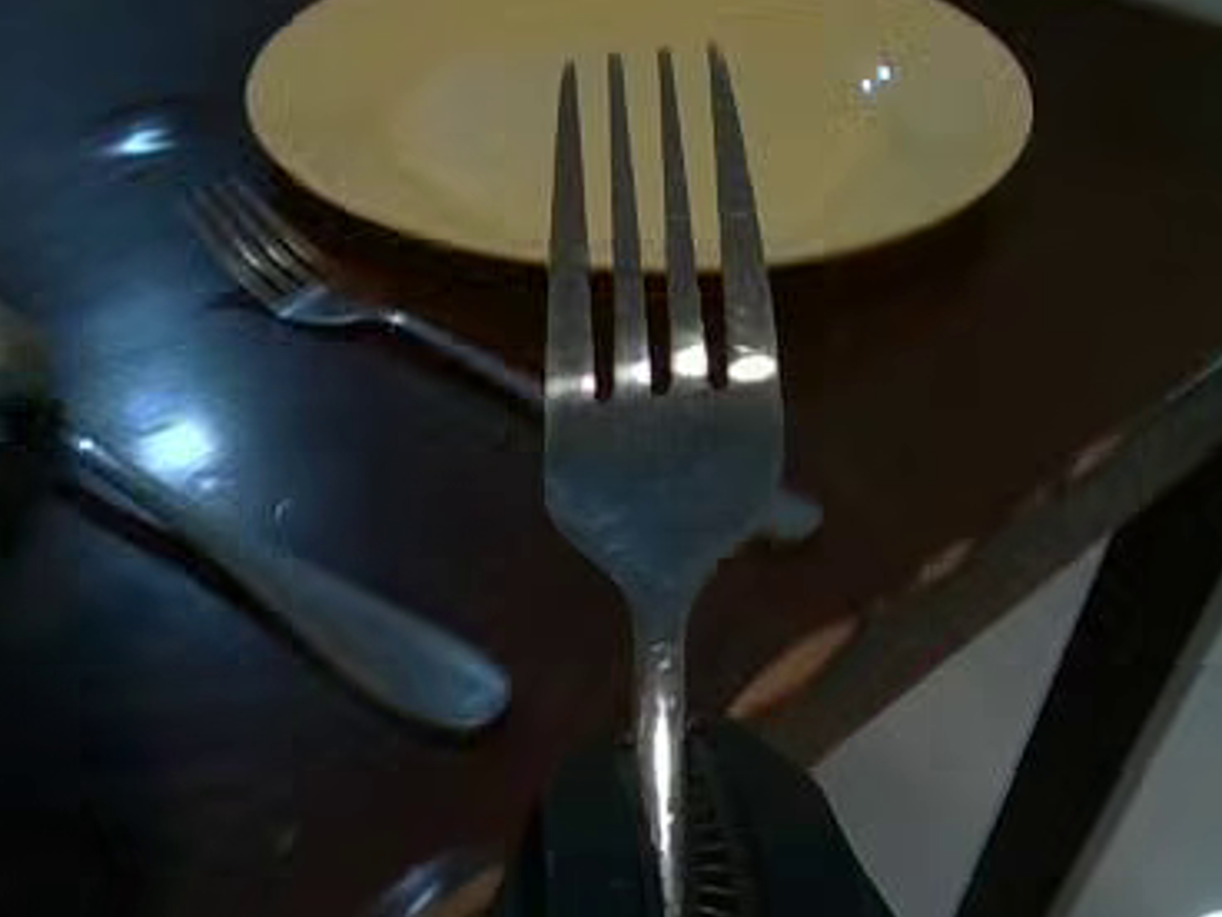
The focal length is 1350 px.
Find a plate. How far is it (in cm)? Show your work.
Position in the image: (406, 94)
Endpoints: (247, 92), (1030, 107)
Size in pixels = √((1030 - 247)² + (107 - 92)²) = 783 px
True size ≈ 20.1 cm
Distance from the camera = focal length × true size / size in pixels = 1350 × 20.1 / 783 = 34.7 cm
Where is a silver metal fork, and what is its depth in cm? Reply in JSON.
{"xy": [662, 460], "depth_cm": 12.5}
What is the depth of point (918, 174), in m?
0.324
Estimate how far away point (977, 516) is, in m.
0.249
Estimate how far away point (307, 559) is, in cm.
23.9
